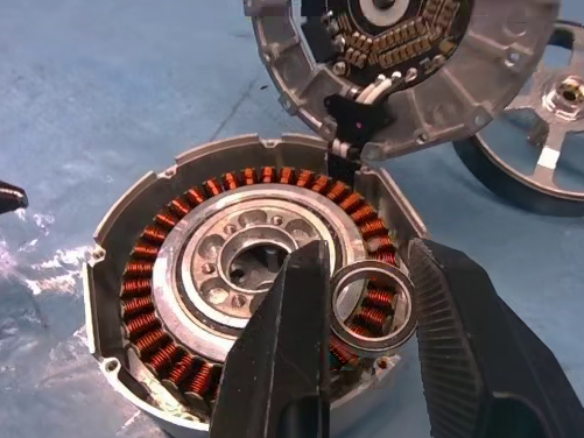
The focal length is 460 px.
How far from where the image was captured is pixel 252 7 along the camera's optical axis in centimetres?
14.9

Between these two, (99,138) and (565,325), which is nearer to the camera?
(565,325)

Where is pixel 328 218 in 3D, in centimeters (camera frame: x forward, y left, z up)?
(13.8, -1.1, 0.0)

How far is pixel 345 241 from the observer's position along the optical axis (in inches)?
5.22

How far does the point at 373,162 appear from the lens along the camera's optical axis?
145 mm

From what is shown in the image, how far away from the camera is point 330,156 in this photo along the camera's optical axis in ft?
0.501

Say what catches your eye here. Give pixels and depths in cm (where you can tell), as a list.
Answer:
- small metal ring [373,309]
- lid [408,21]: 12.6 cm

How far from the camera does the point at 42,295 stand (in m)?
0.160

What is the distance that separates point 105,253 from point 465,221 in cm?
12.4

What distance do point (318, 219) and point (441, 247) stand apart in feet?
0.166

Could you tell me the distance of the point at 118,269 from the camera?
0.449 ft

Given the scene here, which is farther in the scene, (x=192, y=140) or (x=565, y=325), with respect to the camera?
(x=192, y=140)

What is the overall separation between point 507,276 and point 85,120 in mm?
194

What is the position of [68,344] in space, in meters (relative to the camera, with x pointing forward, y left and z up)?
(0.149, 0.070, -0.039)

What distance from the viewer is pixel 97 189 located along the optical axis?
19.0 cm

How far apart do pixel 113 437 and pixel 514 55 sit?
147mm

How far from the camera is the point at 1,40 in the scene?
26.7cm

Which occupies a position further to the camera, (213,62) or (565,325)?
(213,62)
